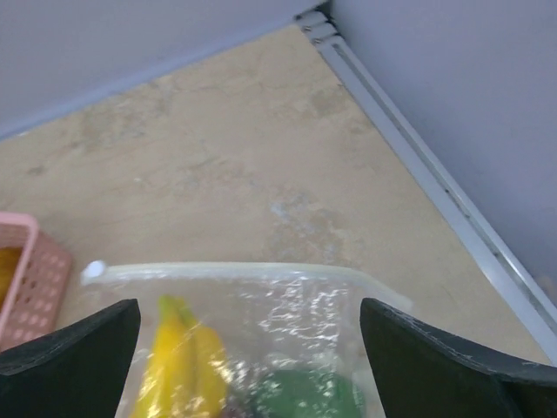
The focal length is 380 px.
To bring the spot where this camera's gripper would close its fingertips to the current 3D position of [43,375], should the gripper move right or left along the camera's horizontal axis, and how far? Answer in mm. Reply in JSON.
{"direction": "left", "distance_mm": 36}

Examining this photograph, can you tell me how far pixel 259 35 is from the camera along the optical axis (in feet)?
1.785

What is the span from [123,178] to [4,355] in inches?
15.69

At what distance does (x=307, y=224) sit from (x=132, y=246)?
0.195 metres

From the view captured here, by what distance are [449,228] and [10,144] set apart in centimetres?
55.0

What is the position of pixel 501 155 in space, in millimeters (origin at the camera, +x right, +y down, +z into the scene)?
(227, -54, 399)

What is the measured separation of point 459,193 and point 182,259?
1.050 ft

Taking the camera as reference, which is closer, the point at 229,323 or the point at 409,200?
the point at 229,323

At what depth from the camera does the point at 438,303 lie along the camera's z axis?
14.81 inches

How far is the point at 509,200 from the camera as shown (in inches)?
16.28

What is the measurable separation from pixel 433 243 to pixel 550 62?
0.184m

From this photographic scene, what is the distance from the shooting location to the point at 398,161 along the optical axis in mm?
445

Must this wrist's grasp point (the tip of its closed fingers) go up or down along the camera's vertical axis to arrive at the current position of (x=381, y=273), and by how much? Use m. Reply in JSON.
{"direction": "down", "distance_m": 0.027}

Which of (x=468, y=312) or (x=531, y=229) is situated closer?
(x=468, y=312)

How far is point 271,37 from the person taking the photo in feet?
1.773

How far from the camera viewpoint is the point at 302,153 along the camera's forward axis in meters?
0.455

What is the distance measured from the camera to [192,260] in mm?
401

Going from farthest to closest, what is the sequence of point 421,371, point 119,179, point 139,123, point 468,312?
point 139,123 > point 119,179 > point 468,312 > point 421,371

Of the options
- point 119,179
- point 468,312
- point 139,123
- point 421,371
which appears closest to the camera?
point 421,371

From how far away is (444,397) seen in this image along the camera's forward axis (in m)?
0.079

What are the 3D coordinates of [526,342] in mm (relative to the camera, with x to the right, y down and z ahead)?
(227, 123, 359)

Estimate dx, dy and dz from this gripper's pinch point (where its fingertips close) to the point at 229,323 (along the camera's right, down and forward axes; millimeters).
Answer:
(-26, 51, 145)

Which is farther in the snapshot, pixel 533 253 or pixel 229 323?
pixel 533 253

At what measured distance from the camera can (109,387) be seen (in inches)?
4.28

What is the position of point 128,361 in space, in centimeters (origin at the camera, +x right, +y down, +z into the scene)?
(-5.1, 5.2, 12.5)

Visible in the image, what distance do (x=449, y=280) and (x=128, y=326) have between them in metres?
0.344

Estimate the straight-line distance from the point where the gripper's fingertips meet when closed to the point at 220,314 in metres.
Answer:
0.155
